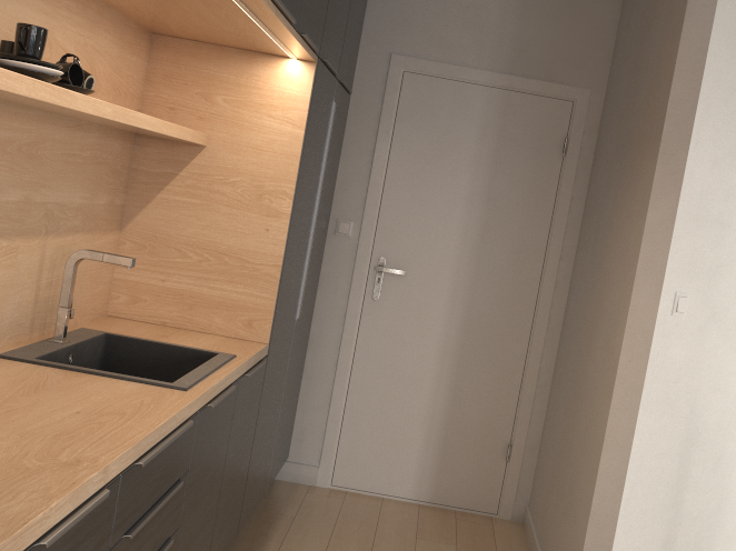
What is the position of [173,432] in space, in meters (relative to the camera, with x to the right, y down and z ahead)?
(-0.46, 0.37, 2.39)

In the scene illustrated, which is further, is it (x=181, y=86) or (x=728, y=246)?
(x=181, y=86)

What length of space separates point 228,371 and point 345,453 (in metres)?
1.98

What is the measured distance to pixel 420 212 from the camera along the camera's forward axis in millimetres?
4749

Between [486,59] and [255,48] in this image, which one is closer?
[255,48]

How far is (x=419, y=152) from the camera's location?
473cm

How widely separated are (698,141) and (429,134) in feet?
5.92

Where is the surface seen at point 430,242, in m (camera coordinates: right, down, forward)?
(0.30, -0.16, 4.76)

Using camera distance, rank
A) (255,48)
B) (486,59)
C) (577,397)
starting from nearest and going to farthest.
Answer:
(255,48) → (577,397) → (486,59)

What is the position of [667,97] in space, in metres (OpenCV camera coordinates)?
(0.99, -0.59, 3.18)

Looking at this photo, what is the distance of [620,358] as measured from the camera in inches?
127

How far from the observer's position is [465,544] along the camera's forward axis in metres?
4.35

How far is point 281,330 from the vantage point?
3863mm

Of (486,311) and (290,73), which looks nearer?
(290,73)

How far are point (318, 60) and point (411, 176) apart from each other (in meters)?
1.29

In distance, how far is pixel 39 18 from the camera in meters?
2.65

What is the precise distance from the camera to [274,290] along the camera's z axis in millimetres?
3588

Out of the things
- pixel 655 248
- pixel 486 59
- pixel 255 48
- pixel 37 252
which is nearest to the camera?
pixel 37 252

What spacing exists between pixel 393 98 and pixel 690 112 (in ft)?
6.23

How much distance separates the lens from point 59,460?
1.90 metres

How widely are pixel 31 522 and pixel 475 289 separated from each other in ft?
11.0

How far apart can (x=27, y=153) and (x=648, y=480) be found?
2182 mm

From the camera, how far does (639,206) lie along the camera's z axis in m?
3.33
